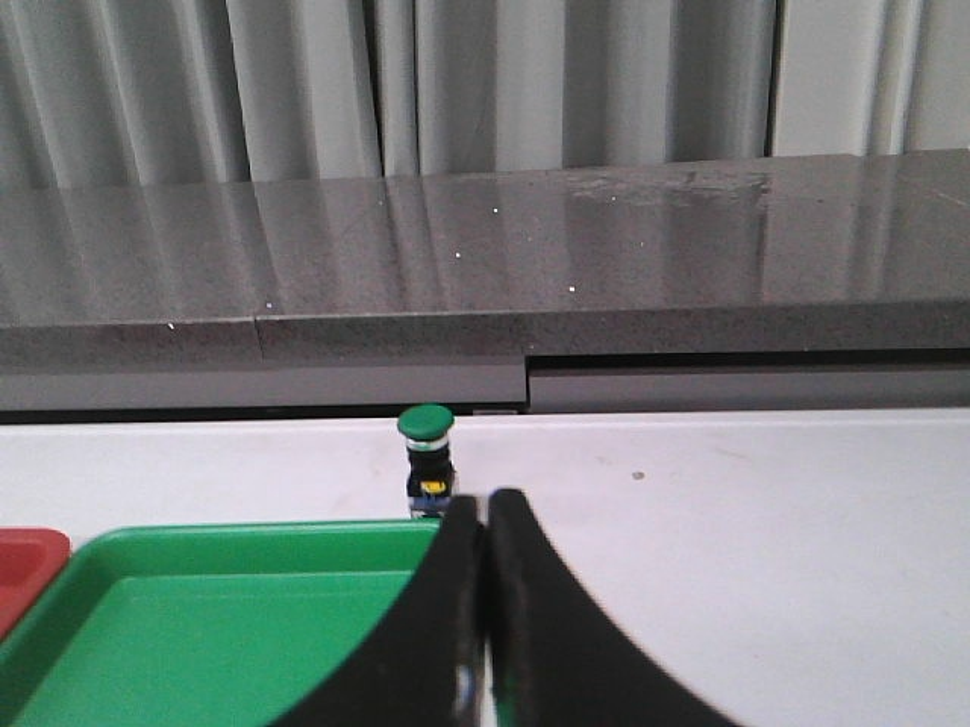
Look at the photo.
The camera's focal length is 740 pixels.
1. In the direction the gripper is pointing, how far off is the green button at (x=426, y=423)?
around 33.8 cm
2. Do we move right or left to line up with the green button at (x=426, y=423)?
left
